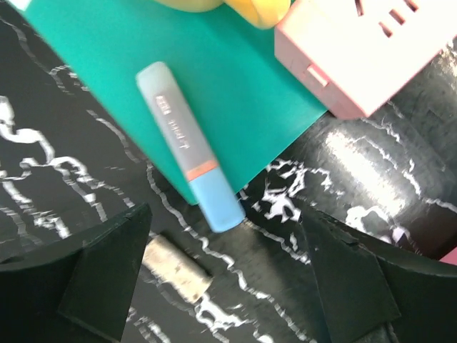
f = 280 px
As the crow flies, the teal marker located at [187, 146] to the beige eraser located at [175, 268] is 0.092 m.
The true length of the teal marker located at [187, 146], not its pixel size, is 0.118 m.
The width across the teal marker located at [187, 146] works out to 0.024 m.
